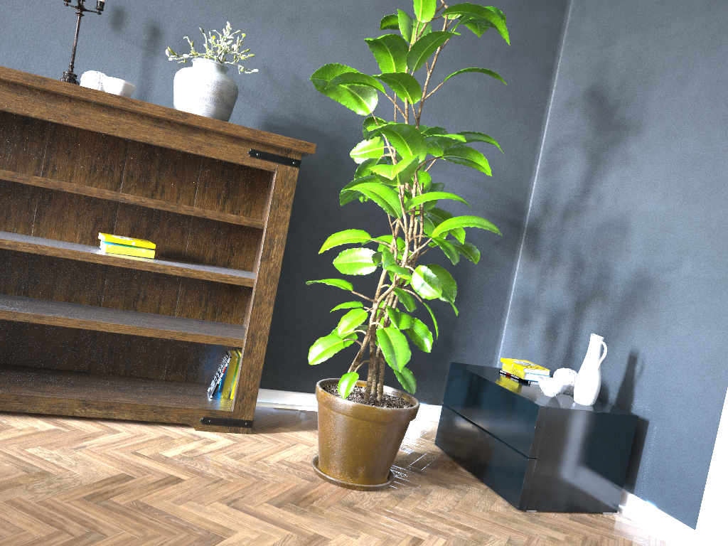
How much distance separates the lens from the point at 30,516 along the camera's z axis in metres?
1.58

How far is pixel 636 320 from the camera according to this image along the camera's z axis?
2.54 metres

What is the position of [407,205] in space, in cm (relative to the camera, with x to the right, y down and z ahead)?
(15, -26, 215)

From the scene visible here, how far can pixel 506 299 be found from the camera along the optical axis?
336 centimetres

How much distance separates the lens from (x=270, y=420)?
9.00 feet

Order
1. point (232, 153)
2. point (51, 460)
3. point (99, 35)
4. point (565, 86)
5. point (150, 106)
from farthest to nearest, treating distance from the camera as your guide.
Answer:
point (565, 86) → point (99, 35) → point (232, 153) → point (150, 106) → point (51, 460)

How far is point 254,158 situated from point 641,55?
1.75m

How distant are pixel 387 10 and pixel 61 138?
1547 mm

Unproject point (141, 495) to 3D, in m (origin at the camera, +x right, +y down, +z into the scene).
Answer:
(-0.64, 0.61, 1.81)

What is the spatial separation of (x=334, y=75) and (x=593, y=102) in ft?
4.52

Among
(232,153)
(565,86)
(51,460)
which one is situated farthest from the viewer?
(565,86)

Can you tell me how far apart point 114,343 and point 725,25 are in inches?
107

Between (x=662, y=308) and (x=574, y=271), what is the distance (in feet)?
1.82

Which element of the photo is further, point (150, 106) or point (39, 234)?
point (39, 234)

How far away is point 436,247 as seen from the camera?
3173 millimetres

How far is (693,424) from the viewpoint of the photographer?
2230mm

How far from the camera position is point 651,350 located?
8.04 feet

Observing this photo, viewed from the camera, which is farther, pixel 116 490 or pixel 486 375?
pixel 486 375

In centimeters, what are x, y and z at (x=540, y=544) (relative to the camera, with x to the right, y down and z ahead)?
(56, 83, 199)

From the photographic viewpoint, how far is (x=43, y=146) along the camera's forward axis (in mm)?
2468

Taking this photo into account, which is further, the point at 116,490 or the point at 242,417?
the point at 242,417

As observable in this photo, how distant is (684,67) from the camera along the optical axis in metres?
2.51

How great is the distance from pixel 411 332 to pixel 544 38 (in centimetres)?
187
